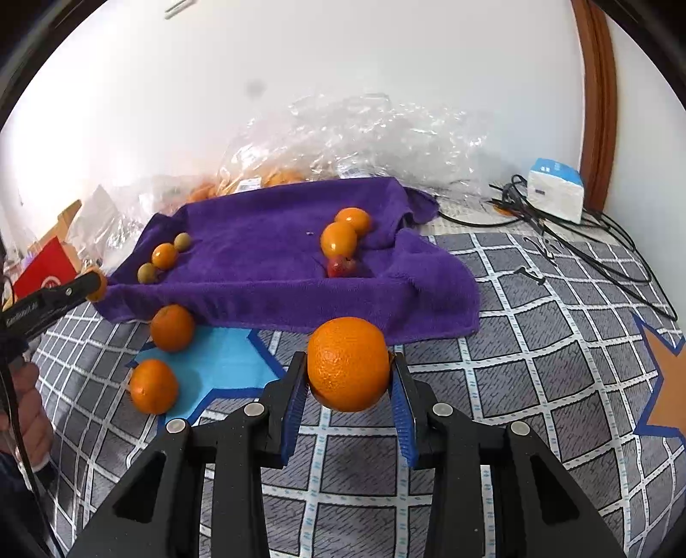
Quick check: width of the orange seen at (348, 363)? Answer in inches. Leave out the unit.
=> 1.3
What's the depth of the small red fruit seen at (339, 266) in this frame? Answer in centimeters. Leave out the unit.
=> 20.0
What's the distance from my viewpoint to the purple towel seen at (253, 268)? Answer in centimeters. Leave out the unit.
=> 24.2
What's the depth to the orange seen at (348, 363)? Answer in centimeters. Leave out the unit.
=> 10.1
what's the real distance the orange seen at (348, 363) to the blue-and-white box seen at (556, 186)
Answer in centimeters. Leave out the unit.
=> 36.0
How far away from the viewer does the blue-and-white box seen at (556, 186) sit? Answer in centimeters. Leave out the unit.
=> 25.2
